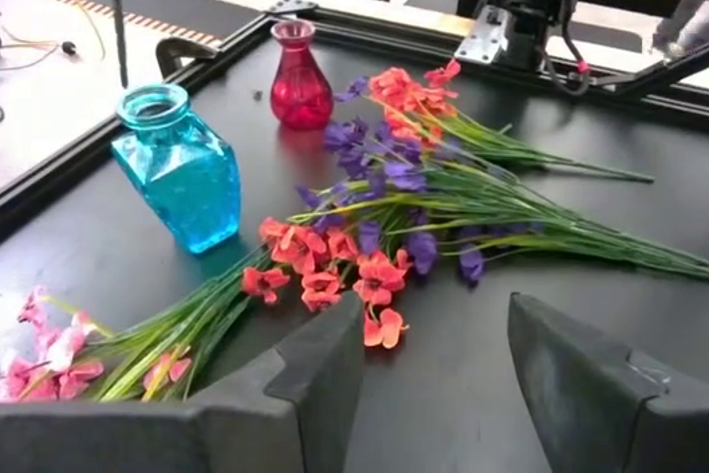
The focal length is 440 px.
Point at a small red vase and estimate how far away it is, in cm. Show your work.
Position in the image: (299, 82)
Edges: (301, 20), (301, 130)
Span in pixels = 130 - 20 = 110 px
Physical span ≈ 11.0 cm
Distance from the camera = focal length × physical span / span in pixels = 440 × 11.0 / 110 = 44.0 cm
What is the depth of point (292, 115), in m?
0.469
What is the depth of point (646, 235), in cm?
40.0
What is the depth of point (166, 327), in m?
0.291
